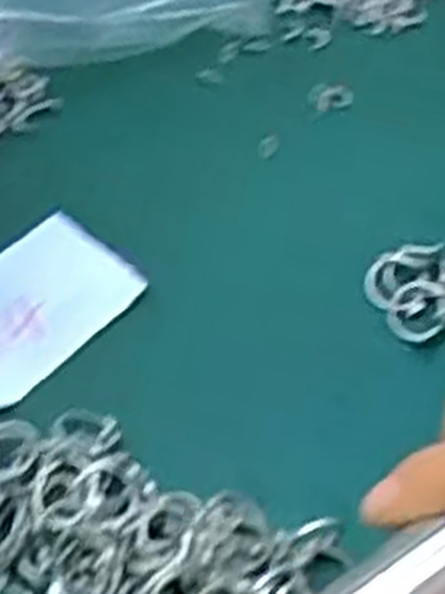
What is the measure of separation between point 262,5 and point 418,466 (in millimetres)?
253

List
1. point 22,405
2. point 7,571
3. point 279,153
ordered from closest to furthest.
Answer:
point 7,571, point 22,405, point 279,153

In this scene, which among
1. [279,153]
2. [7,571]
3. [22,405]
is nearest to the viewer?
[7,571]

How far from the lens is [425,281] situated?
38.0 cm

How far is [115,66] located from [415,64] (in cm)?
12.6

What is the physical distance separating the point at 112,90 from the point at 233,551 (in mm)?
204

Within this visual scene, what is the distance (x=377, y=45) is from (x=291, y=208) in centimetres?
8.1

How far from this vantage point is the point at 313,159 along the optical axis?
43.8cm

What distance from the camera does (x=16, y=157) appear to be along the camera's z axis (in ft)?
1.38

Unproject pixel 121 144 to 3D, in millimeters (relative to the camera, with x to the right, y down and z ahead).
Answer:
(-42, -63, 429)

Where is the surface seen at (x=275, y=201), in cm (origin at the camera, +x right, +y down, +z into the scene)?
(2.2, -4.0, 43.9)

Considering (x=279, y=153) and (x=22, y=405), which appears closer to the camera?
(x=22, y=405)

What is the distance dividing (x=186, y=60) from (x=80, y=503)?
7.93 inches

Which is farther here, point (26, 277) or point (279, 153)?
point (279, 153)

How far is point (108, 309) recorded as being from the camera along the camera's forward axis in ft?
1.24

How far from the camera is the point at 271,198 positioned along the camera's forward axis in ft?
1.44

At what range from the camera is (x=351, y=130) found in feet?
1.43

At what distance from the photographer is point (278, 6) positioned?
462 mm

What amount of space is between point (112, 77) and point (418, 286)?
0.508 feet

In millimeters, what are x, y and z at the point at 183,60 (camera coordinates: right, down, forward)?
(-16, -101, 442)

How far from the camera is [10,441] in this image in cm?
34.2

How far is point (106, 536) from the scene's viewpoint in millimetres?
327
